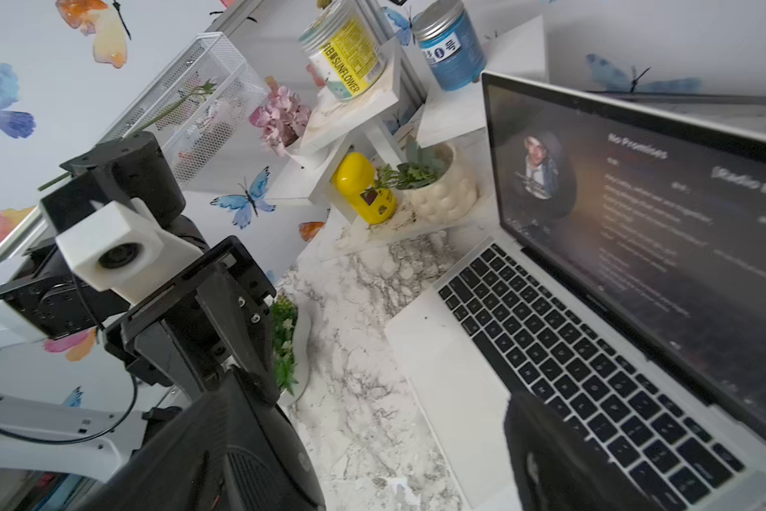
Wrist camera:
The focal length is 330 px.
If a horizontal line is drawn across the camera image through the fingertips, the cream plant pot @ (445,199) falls above it.
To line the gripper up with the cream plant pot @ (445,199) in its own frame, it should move 121 mm to the right and 88 mm down.
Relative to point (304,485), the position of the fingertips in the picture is higher.
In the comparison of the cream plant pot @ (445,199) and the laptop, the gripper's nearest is the laptop.
